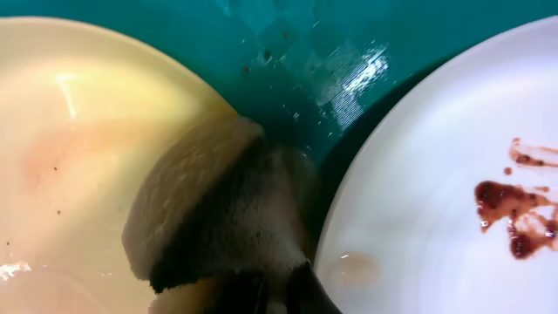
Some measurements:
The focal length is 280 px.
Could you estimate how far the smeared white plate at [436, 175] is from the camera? Looks like 11.2 centimeters.
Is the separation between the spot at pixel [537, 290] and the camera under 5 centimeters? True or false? false
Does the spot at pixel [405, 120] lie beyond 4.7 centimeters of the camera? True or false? true
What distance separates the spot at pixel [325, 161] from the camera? I'd say 11.0 centimeters.
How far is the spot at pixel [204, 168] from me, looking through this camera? Somewhere near 10.2 centimeters.
